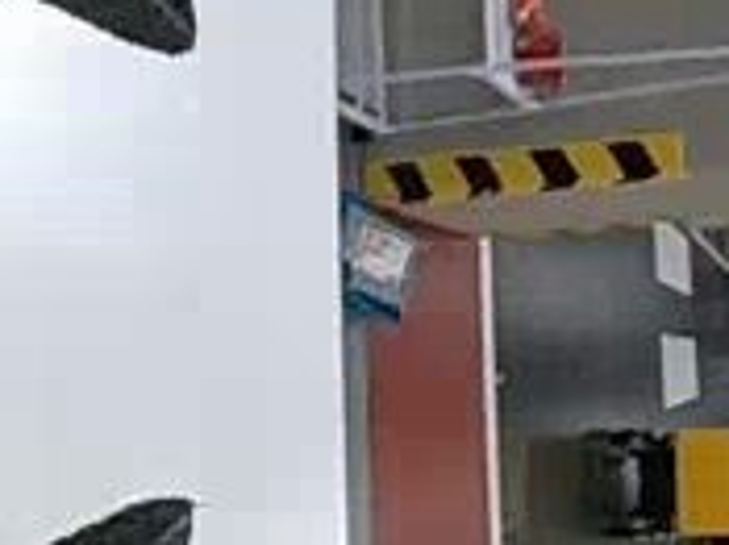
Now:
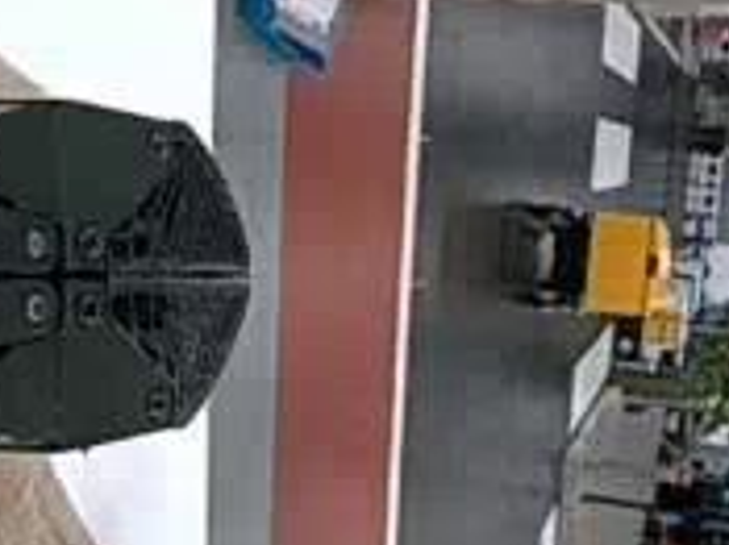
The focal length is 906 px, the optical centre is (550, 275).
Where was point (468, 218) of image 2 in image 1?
[549, 453]
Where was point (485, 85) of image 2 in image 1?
[549, 317]
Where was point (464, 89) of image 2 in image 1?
[530, 324]
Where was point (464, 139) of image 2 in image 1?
[537, 374]
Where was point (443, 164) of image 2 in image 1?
[520, 402]
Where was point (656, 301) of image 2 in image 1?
out of view
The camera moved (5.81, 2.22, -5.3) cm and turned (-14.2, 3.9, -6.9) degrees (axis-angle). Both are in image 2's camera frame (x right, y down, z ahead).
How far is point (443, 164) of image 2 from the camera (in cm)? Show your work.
Same point in image 1: (520, 402)
Lens distortion: small
With the camera's turn undone = (520, 402) rotated by (14.2, -3.9, 6.9) degrees = (457, 168)
Shift in x = 457 - 443 = 14 px
Pixels from centre = 457 - 550 = -93 px
Depth = (focal length * move right - pixels from centre * move ahead) / shift = (906 * 5.81 - (-93) * (-5.3)) / 14 = (5263.86 - 492.9) / 14 = 4770.96 / 14 = 340.8 cm
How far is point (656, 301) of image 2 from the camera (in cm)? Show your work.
Same point in image 1: out of view, so can't triangulate
Depth ≈ 498.1 cm
